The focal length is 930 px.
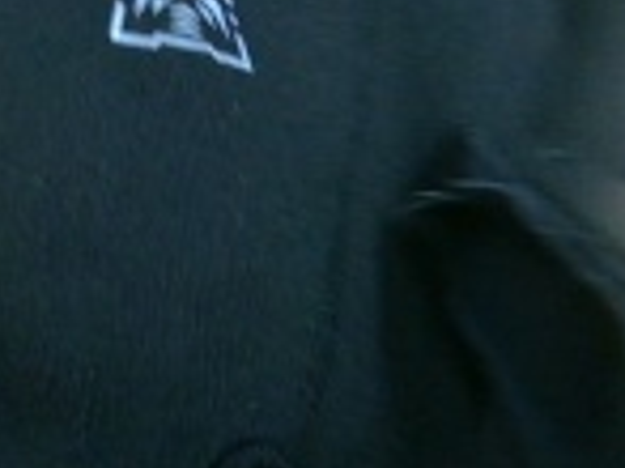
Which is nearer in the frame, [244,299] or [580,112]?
[244,299]

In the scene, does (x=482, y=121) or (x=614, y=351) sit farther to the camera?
(x=482, y=121)

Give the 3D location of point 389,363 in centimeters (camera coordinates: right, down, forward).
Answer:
(0.7, 1.4, 10.0)

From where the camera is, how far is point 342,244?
10.1 centimetres

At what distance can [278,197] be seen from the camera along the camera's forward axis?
0.098 meters

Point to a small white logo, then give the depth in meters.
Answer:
[184, 2], 0.099 meters

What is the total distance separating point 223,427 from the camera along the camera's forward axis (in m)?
0.091

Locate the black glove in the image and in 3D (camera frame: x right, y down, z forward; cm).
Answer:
[218,189], at (-1.0, -0.5, 9.5)

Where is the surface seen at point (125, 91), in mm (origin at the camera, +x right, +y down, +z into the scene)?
(-19, -15, 94)

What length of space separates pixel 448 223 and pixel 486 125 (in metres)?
0.017

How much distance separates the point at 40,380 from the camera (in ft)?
0.280

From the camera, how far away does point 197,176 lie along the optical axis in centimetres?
9.4

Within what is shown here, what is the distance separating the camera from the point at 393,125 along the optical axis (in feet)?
0.351

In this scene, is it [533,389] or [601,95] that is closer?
[533,389]

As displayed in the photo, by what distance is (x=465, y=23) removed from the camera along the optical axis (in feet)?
0.376

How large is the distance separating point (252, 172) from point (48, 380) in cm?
3.0

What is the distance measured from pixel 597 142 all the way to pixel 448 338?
0.110 ft

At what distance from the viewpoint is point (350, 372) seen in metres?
0.098
